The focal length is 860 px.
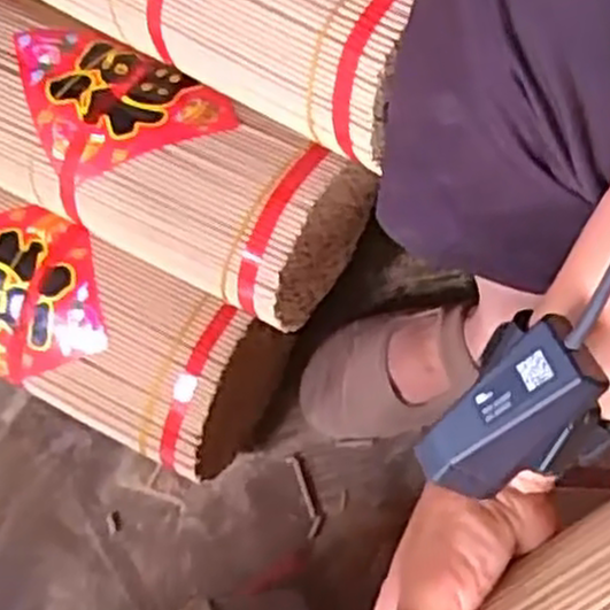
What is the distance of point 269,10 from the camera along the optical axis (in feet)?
1.499

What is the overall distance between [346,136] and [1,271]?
0.276 m

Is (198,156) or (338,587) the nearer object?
(198,156)

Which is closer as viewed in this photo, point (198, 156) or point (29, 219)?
point (198, 156)

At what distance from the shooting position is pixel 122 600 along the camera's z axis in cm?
63.6

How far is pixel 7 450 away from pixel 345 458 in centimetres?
25.1

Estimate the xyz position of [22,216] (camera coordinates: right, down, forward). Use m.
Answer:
(-0.186, -0.062, 0.626)

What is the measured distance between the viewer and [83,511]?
672mm

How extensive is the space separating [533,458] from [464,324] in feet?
1.010

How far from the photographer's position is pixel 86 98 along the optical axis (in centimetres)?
53.8

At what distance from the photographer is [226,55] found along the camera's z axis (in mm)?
486

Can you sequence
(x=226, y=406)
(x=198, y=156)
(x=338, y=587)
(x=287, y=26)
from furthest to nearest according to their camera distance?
(x=226, y=406) → (x=338, y=587) → (x=198, y=156) → (x=287, y=26)

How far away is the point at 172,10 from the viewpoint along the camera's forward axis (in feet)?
1.586

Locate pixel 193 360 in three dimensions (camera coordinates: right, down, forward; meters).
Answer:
(-0.067, 0.034, 0.574)

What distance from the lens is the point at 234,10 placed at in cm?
46.7

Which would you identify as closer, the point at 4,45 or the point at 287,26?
the point at 287,26

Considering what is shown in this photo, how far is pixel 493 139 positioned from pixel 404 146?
82 mm

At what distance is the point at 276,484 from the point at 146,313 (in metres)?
0.165

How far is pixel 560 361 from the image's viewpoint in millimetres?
283

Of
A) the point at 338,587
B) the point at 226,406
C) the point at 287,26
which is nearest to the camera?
the point at 287,26

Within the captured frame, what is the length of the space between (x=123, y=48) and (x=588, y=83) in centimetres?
37.1

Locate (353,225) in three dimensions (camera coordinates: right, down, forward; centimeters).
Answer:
(3.5, -5.5, 59.5)

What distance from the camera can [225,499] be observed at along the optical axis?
2.134 feet
